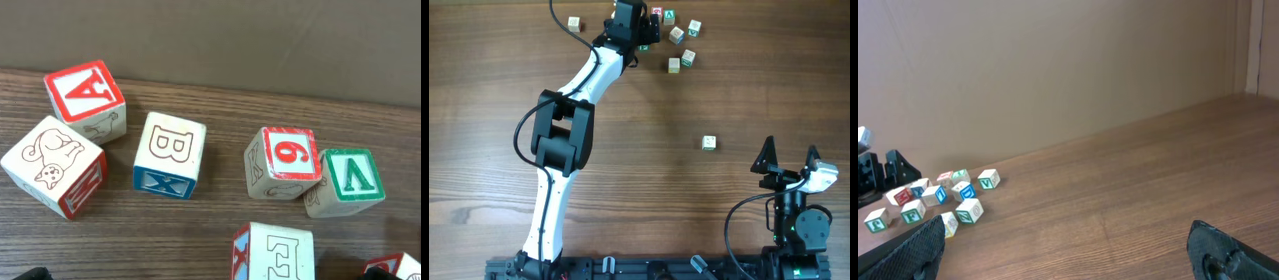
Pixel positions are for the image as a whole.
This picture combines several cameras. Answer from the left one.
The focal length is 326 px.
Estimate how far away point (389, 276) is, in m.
0.084
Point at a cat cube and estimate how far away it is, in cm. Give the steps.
Pixel: (53, 166)
Opposite edges: (20, 141), (93, 190)
Apparent size = √((93 - 20)² + (190 - 141)²) = 88 px
True size ≈ 3.9 cm
Distance = focal length × true size / apparent size = 326 × 3.9 / 88 = 14.4 cm
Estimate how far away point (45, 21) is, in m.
0.168
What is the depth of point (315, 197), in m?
0.180
